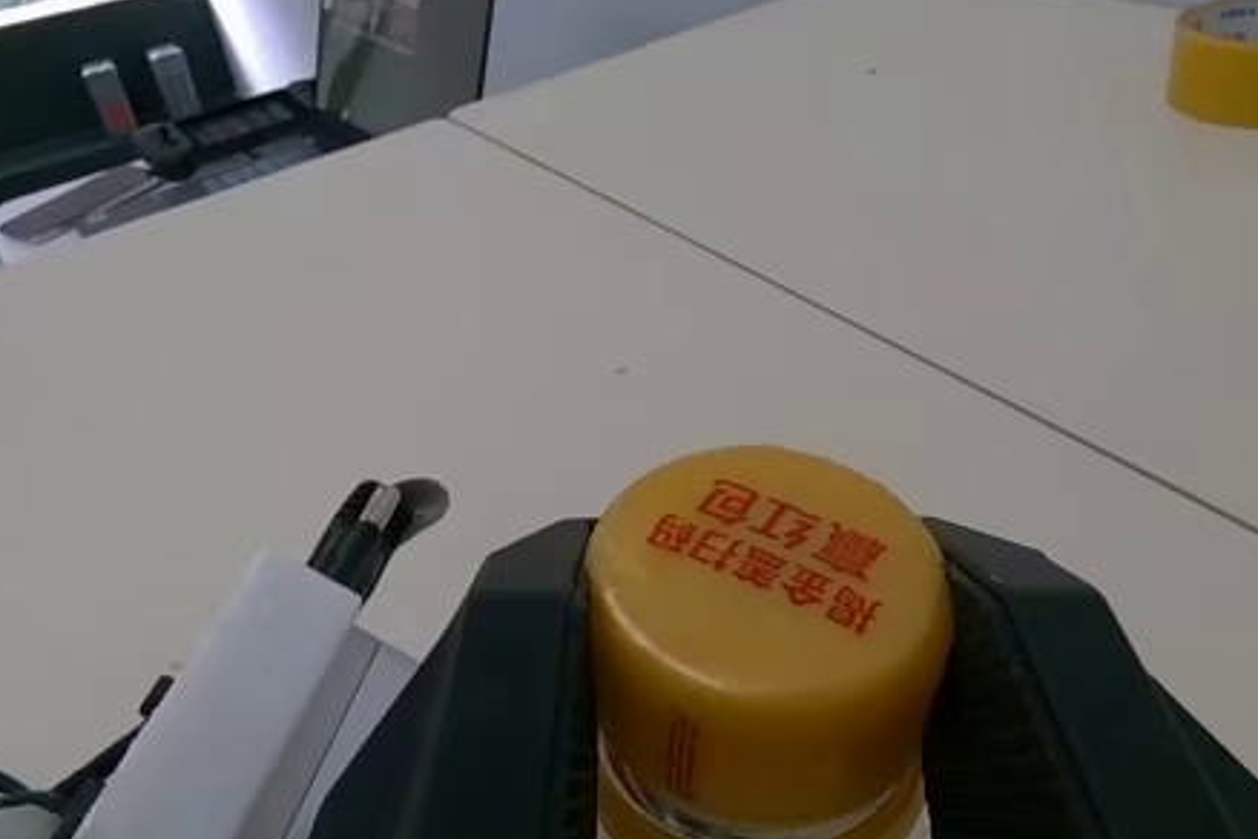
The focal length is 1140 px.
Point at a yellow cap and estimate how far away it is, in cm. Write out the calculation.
Position in the image: (771, 604)
Endpoints: (761, 446), (783, 827)
Span in the image = sqrt((783 - 761)^2 + (827 - 446)^2) = 382 px
True span: about 2.9 cm
Distance from the camera = focal length * true span / span in the image = 1140 * 2.9 / 382 = 8.7 cm
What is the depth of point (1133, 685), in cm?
6.9
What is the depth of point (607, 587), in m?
0.080
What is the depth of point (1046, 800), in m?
0.065
